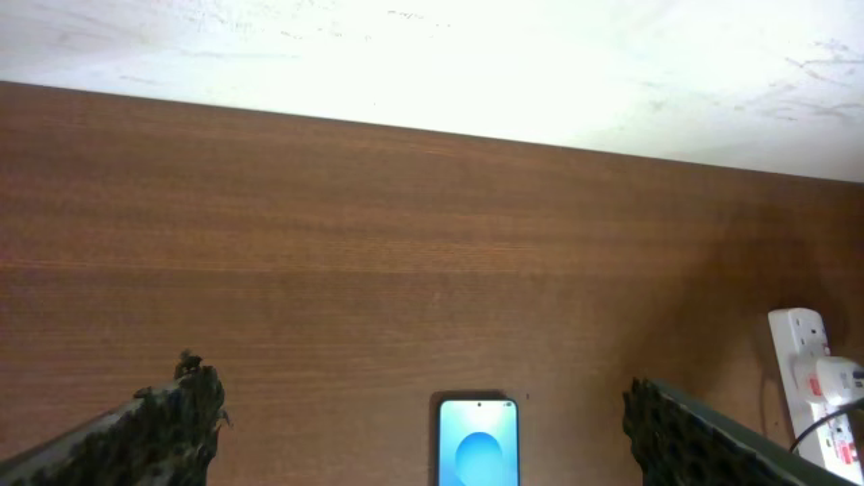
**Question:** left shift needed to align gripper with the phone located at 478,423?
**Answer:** Nope.

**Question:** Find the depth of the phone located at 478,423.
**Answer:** Around 0.383 m.

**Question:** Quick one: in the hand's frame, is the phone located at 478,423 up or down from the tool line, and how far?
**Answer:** 0.238 m down.

